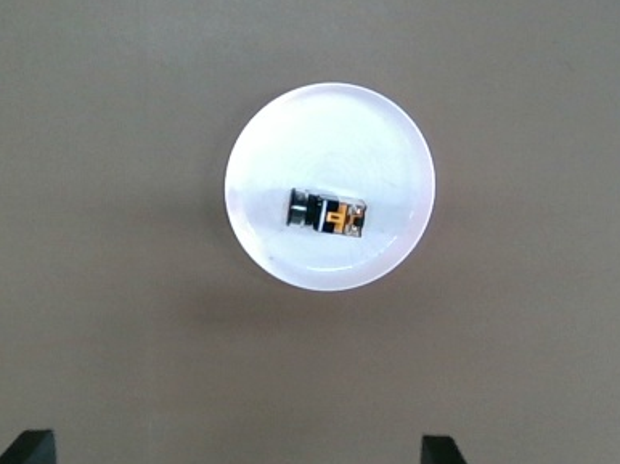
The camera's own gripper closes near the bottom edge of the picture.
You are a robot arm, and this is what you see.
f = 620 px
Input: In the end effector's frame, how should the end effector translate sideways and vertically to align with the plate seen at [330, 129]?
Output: Right by 5.4cm, up by 9.8cm.
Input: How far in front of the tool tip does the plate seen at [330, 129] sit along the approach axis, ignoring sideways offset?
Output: 39.9cm.
